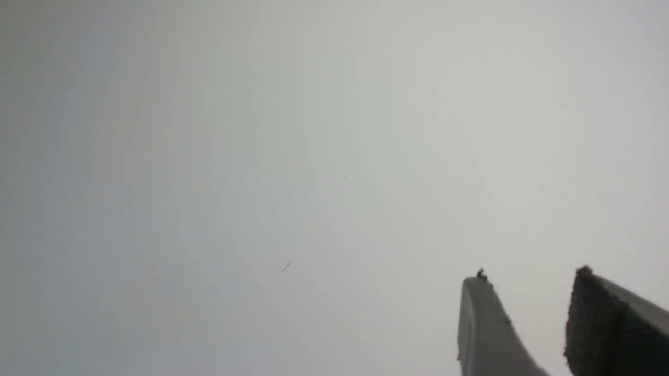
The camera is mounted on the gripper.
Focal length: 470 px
the spot at pixel [213, 174] depth (cm)	44.8
the spot at pixel [390, 72] range from camera (cm)	44.6
distance camera to the spot at pixel [134, 83] (cm)	45.5
